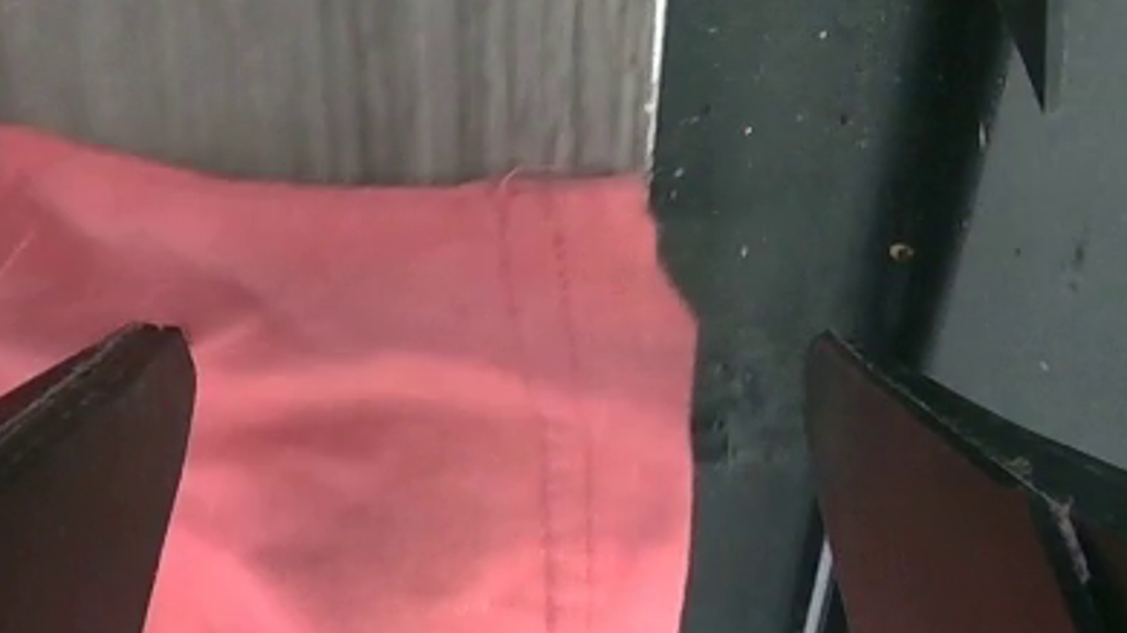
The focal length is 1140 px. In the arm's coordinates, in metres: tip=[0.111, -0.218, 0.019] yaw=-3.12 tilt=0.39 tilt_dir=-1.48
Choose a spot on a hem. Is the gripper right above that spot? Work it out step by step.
Hem: pixel (570, 510)
Where the gripper would land: (496, 331)
Offset right in the image: about 0.011 m
Offset up in the image: about -0.032 m
Image right, in the arm's axes = (cos(yaw), sin(yaw)) = (cos(-3.12), sin(-3.12)) = (-1.000, -0.022)
Image up, in the arm's axes = (-sin(yaw), cos(yaw)) = (0.022, -1.000)
Move = offset right * image right + offset up * image up = 0.011 * (-1.000, -0.022) + (-0.032) * (0.022, -1.000) = (-0.012, 0.032) m
New position = tip + move = (0.111, -0.218) + (-0.012, 0.032) = (0.099, -0.186) m
Distance to move = sqrt((-0.012)^2 + 0.032^2) = 0.034 m
Lined up (within 0.02 m)? 0.034 >= 0.02, so no
